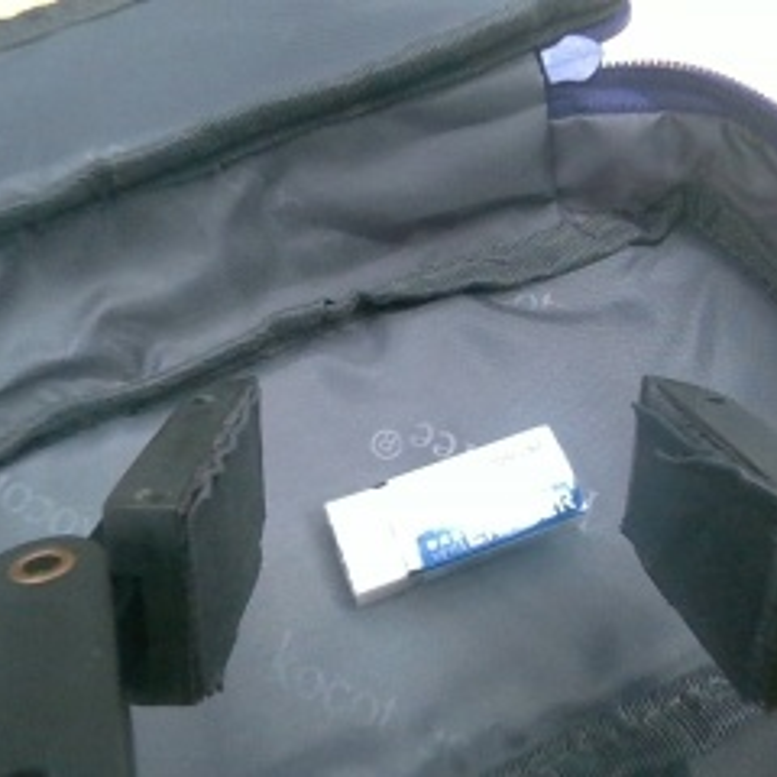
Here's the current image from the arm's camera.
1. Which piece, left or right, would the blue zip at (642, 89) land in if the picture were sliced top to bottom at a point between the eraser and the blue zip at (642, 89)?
right
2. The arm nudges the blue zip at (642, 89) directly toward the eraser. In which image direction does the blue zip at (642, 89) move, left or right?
left
